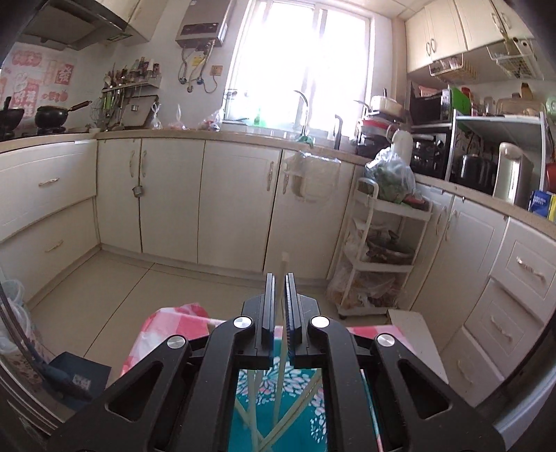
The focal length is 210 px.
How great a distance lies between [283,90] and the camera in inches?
54.08

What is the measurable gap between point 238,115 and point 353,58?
108.9 centimetres

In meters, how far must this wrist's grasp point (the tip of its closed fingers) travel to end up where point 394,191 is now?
0.826

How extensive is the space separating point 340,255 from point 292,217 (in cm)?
31.5

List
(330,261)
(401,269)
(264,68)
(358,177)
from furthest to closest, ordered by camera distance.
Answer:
(264,68)
(330,261)
(358,177)
(401,269)

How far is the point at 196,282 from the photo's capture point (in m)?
1.099

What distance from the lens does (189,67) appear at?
1183 mm

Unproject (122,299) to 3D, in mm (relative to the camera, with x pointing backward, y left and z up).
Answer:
(-810, 757, -362)

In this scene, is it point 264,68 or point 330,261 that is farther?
point 264,68

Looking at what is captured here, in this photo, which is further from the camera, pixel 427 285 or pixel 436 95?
pixel 436 95

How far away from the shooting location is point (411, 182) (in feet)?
2.523

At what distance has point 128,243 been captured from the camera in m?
1.086

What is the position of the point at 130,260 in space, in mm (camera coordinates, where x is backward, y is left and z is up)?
(-1118, 923, -217)

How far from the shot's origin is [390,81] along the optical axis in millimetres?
1277

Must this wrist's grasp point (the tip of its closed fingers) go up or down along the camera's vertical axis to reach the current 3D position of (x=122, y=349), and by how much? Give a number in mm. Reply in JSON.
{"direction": "down", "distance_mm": 446}

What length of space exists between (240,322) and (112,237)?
142.7cm

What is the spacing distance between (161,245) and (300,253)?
2.595ft

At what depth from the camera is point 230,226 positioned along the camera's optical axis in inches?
42.27

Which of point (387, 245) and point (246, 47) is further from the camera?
point (246, 47)

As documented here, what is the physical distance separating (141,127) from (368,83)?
1.790 metres

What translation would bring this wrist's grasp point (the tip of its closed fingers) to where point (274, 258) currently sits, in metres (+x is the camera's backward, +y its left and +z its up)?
(-1.010, 0.009, -0.138)

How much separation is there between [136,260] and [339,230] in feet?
4.044

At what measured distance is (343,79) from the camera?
1354 mm

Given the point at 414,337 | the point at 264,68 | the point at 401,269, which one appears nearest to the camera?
the point at 414,337

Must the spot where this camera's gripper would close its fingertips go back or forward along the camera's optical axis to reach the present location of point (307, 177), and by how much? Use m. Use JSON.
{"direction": "forward", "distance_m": 0.737}

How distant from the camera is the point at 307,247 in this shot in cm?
112.0

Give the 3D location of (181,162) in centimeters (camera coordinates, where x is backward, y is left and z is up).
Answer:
(-95.1, 46.9, 31.1)
